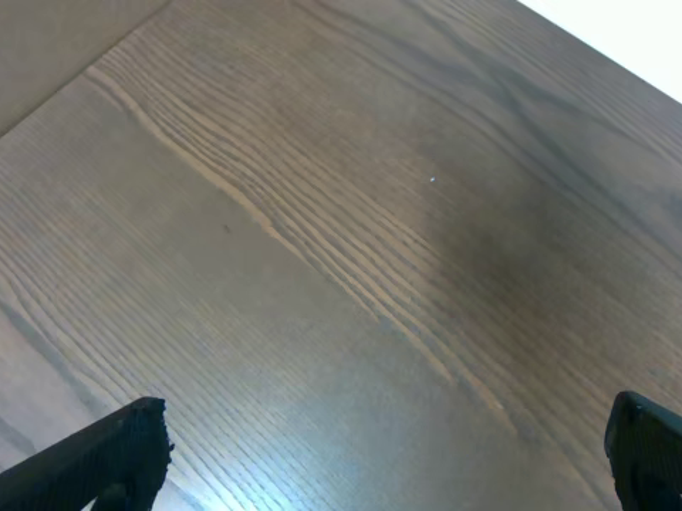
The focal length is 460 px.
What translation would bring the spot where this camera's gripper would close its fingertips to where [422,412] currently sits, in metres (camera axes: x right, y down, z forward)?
(0.058, 0.089, 0.261)

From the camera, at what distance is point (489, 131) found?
42.8cm

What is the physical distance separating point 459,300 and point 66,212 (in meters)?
0.348

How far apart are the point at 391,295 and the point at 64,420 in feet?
0.885

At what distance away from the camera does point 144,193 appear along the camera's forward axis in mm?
421

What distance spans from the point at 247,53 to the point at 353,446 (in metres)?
0.378

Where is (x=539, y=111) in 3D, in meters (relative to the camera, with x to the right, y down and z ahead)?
(0.193, -0.140, 0.432)

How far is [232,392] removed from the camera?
14.45 inches

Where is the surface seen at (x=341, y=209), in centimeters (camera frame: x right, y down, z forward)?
(0.2, -4.1, 41.0)

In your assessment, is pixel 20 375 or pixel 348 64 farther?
pixel 348 64

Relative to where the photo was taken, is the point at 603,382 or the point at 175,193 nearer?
the point at 603,382

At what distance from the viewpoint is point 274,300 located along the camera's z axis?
0.387 m

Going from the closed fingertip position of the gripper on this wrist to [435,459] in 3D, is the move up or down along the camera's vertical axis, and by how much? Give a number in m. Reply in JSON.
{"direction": "down", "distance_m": 0.121}

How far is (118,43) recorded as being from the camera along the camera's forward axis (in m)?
0.472

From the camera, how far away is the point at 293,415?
1.180 feet

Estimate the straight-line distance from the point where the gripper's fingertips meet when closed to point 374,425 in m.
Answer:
0.278

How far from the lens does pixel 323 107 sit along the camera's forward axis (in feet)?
1.449

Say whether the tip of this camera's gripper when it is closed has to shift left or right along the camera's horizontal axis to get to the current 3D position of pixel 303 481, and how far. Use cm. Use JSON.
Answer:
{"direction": "left", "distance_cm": 3.4}

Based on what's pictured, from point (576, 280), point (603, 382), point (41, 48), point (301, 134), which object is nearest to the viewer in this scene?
point (603, 382)

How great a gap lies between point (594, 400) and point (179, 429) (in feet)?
1.068

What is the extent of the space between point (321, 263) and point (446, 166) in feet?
0.477

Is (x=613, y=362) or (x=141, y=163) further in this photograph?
(x=141, y=163)

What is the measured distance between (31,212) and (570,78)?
516mm

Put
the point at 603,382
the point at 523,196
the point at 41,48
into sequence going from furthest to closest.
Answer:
the point at 41,48
the point at 523,196
the point at 603,382

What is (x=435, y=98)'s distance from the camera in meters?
0.441

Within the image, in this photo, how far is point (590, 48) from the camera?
1.482ft

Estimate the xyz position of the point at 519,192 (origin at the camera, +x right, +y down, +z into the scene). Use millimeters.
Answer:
(163, -58, 408)
